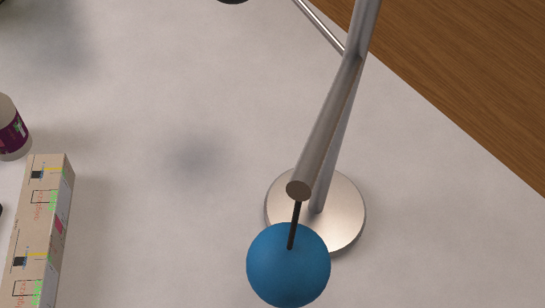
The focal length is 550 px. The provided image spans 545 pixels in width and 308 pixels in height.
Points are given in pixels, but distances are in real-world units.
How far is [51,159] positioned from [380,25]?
1268 mm

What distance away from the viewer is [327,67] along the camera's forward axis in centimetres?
71.4

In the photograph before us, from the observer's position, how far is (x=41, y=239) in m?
0.52

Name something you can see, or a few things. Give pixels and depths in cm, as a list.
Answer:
- ball [287,267]: 34.1 cm

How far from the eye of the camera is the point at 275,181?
0.60m

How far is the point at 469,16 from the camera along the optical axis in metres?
1.68

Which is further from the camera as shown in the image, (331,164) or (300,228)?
(331,164)

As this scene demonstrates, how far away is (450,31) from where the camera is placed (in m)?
1.64

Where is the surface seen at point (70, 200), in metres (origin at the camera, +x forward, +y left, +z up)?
(0.584, 0.215, -0.049)

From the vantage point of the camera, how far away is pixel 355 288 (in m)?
0.56

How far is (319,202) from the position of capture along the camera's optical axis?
1.836 feet

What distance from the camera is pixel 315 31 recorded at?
749 mm

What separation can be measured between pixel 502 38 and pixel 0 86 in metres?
1.43

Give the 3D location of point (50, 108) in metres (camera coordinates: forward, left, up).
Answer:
(0.654, 0.266, 0.054)

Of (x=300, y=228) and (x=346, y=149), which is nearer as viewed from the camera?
(x=300, y=228)

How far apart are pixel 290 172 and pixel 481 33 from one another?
1256 millimetres

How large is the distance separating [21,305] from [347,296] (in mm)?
302
